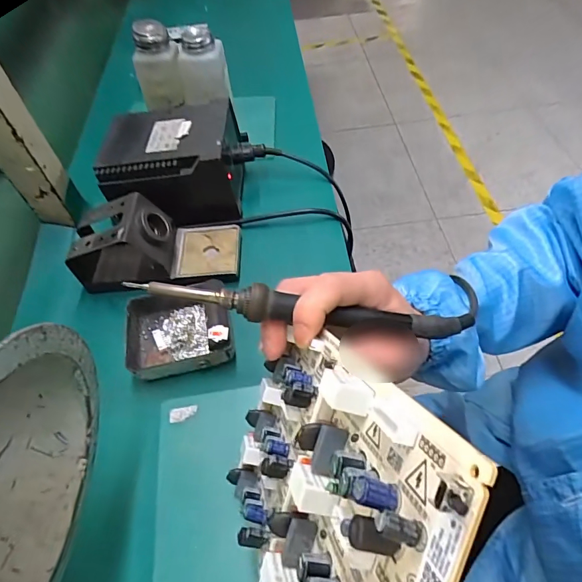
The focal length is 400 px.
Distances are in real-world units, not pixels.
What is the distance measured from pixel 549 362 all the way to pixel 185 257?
38.5cm

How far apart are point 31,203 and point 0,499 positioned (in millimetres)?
324

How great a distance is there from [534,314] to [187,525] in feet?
1.058

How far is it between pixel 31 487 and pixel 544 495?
335 millimetres

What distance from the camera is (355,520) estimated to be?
12.2cm

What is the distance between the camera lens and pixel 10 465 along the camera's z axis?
0.244 metres

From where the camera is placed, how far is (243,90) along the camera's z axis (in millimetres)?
1263

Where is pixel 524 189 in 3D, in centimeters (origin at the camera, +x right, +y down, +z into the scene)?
(84.6, -36.7, 146.4)

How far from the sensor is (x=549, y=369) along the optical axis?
392 millimetres

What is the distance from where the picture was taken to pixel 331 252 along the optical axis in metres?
0.480

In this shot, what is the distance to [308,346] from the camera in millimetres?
227

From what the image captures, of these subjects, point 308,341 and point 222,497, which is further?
point 222,497

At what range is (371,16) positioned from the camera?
234.0 centimetres

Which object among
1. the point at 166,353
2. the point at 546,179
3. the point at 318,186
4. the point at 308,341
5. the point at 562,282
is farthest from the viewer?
the point at 546,179

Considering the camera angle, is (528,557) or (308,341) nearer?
(308,341)

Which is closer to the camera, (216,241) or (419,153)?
(216,241)

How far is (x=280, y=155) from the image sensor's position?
1.639 ft

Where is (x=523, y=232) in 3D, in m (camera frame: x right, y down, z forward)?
(0.202, -0.051, 0.352)

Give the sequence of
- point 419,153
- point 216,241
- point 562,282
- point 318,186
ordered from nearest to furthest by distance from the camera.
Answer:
point 562,282, point 216,241, point 318,186, point 419,153

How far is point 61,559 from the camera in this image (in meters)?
0.243

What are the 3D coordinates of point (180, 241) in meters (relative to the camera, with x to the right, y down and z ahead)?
(-0.121, -0.054, 0.443)

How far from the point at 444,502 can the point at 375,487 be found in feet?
0.101

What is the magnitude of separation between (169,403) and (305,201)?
30.3cm
